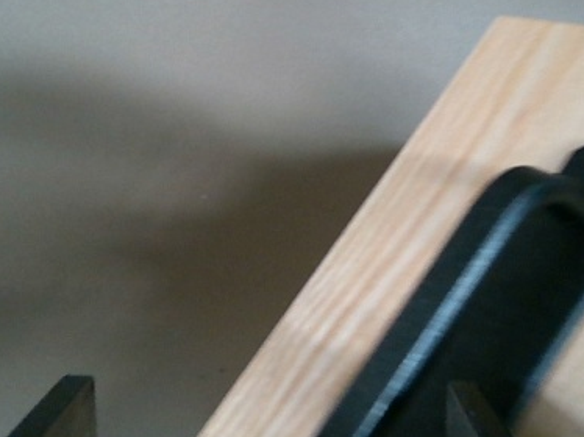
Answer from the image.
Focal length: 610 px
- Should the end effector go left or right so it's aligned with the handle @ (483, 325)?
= right
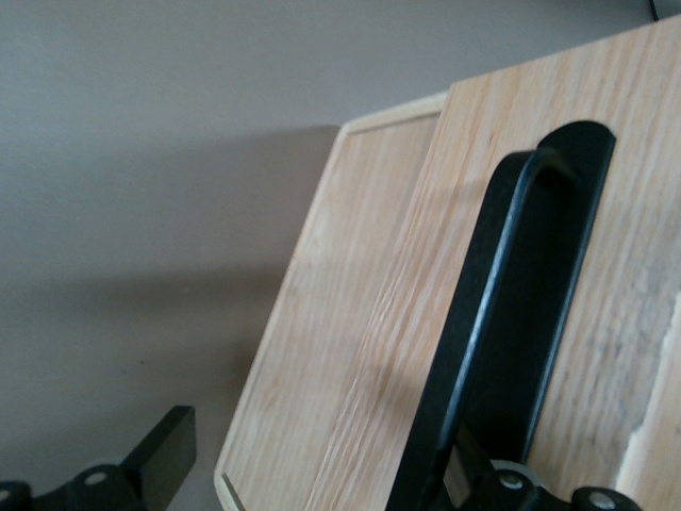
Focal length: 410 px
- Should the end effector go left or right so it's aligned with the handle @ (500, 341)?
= right
